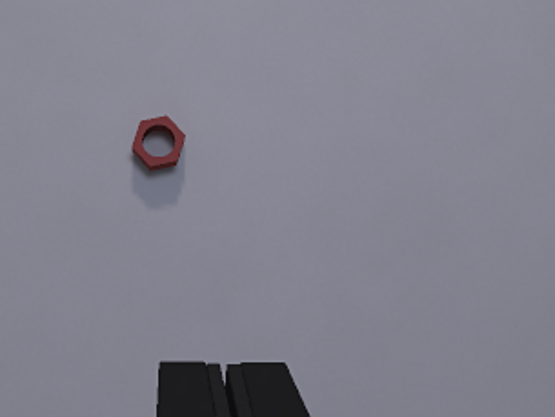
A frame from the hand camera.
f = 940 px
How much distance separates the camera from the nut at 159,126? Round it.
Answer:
Approx. 0.19 m
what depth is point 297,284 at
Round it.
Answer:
Approx. 0.19 m
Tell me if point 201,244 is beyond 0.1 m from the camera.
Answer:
Yep
